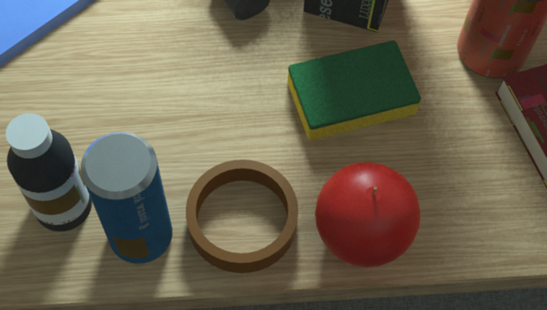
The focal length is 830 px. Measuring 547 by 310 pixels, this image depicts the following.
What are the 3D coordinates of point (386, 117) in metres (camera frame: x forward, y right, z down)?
(0.741, 0.101, -0.033)

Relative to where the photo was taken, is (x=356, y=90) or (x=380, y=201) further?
(x=356, y=90)

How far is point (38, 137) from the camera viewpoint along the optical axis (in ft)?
1.936

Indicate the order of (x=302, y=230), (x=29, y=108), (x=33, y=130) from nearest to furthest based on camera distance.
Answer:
1. (x=33, y=130)
2. (x=302, y=230)
3. (x=29, y=108)

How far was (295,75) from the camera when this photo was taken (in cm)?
74.0

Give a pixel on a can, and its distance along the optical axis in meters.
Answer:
(128,196), 0.567 meters

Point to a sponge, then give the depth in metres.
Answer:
(353,90), 0.734 metres

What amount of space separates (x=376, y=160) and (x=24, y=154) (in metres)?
0.302

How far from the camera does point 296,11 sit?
0.805 metres

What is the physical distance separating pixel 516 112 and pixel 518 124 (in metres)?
0.011

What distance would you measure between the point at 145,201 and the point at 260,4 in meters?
0.281

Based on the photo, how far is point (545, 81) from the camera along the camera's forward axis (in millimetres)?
742

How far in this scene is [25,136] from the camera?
1.936 feet

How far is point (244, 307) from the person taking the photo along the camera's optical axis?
1.294 meters

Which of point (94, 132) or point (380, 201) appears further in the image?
point (94, 132)

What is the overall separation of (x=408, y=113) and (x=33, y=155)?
1.094 feet

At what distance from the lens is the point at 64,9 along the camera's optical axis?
2.568 ft

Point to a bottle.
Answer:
(47,173)

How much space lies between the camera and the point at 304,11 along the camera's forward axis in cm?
80.3

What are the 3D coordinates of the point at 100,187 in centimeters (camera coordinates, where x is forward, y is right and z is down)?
(56.5, -11.8, 2.2)
